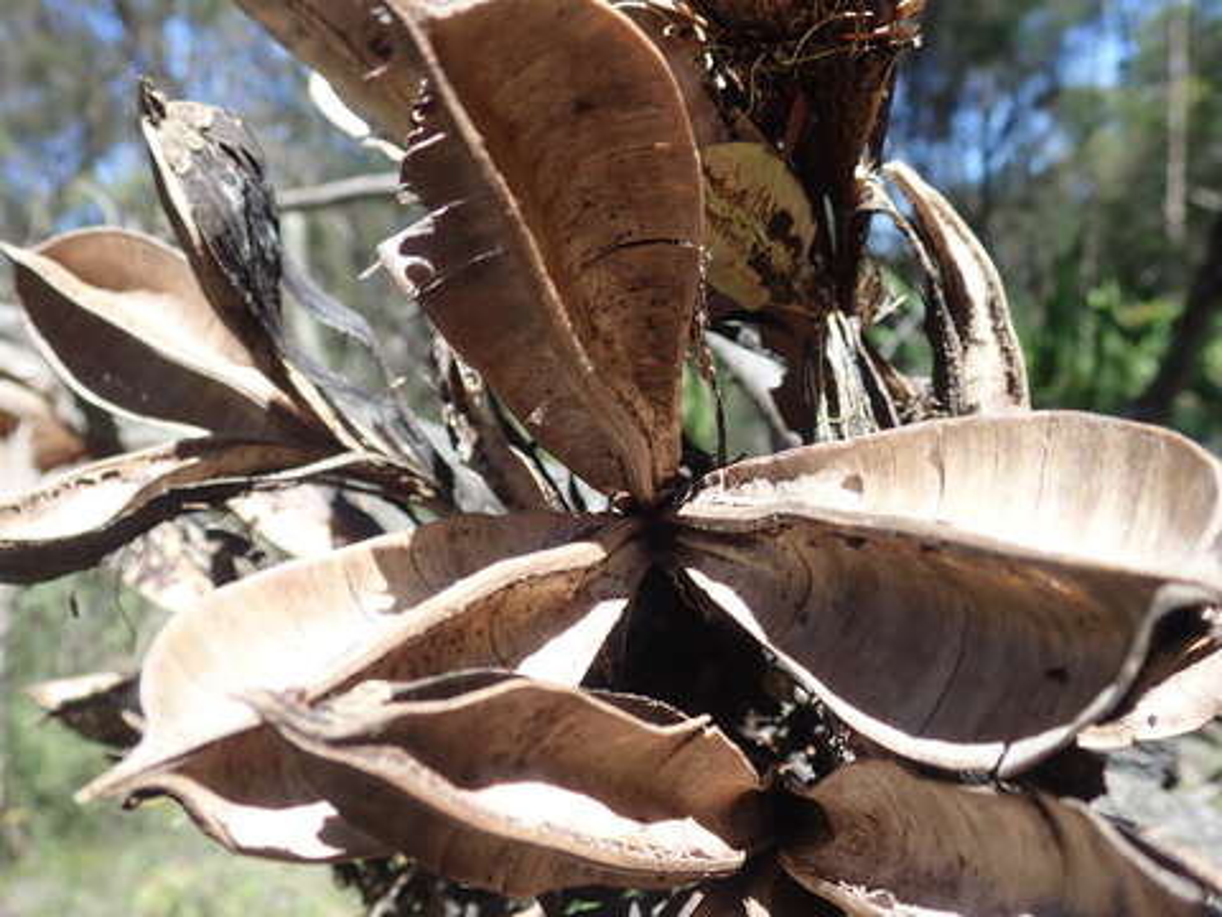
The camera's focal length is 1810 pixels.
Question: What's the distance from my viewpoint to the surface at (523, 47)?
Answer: 0.19 meters

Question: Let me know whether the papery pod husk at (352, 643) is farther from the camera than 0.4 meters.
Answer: nope

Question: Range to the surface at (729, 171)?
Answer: 0.23 meters

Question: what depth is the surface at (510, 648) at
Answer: 0.21 meters

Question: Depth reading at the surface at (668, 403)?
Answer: 0.22 meters

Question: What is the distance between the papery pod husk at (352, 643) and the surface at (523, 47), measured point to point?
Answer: 0.07 meters

